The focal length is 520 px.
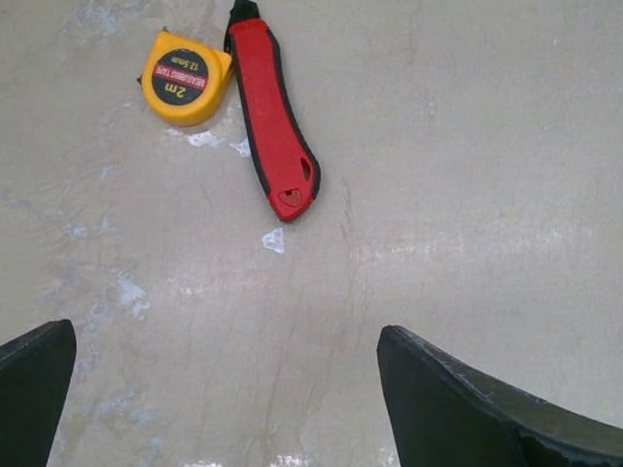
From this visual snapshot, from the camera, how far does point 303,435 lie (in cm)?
34.5

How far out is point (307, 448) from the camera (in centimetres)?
34.4

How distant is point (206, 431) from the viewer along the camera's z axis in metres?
0.347

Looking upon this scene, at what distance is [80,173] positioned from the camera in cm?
36.7

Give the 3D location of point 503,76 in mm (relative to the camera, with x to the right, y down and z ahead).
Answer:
(126, -104, 362)

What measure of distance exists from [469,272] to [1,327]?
1.100 ft

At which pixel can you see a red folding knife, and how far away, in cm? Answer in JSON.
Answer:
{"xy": [272, 127], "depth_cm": 34.4}

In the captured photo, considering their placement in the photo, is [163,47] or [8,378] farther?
[163,47]

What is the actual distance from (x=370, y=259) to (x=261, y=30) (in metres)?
0.172

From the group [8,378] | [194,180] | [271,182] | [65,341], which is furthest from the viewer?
[194,180]

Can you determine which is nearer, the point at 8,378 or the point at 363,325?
the point at 8,378

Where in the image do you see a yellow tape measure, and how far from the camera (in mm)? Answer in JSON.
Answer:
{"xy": [186, 76], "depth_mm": 348}

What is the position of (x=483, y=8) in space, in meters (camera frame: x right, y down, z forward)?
(0.114, -0.151, 0.366)

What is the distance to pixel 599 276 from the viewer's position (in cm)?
34.8

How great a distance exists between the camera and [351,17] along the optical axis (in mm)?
369

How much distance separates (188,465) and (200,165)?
0.688ft

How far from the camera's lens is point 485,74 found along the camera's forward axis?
36.2 cm

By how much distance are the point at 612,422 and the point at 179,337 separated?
0.283 meters

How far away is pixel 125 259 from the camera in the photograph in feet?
1.180
